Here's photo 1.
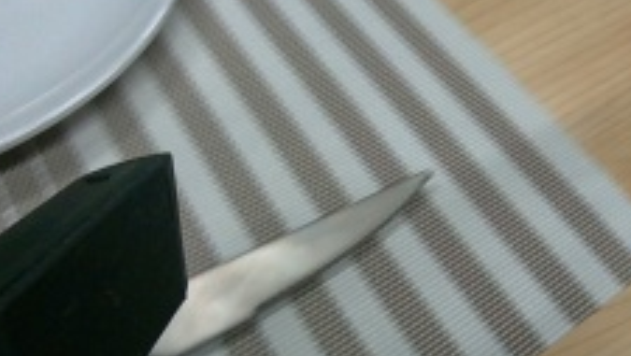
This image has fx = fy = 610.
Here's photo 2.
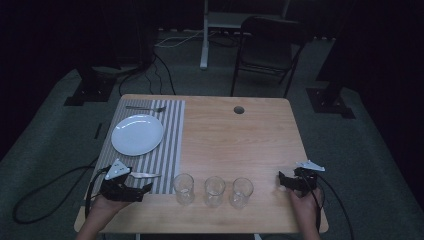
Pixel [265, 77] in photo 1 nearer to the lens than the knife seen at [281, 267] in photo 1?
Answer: nope
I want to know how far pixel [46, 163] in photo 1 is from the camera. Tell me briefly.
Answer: About 21.8 centimeters from the camera.
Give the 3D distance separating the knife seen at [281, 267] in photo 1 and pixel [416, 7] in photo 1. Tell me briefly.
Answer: Around 12.9 centimeters.
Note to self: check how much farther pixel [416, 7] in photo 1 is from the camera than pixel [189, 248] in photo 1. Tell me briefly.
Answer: by 5.4 centimeters
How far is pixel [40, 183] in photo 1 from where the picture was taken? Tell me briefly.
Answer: 21.4 centimeters, roughly.
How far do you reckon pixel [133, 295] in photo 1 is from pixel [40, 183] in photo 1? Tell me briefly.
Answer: About 14.9 centimeters, straight-line.
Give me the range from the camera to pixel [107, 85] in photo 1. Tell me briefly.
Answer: About 23.5 centimeters from the camera.
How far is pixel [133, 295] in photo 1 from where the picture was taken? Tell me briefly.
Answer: Maybe 8.1 centimeters.
